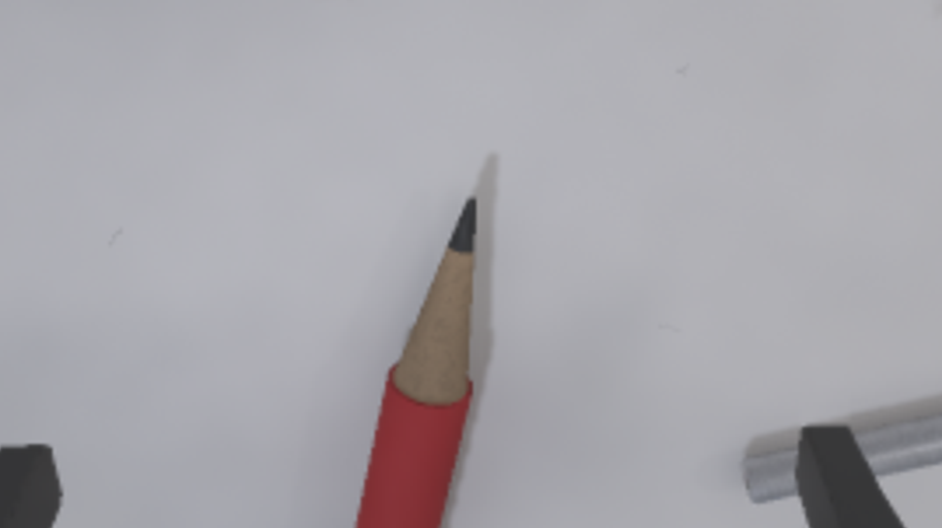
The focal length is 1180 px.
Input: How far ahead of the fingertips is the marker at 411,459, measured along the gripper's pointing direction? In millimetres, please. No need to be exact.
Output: 56 mm
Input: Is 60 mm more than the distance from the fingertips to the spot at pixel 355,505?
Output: No
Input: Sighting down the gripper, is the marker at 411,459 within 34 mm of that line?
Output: No
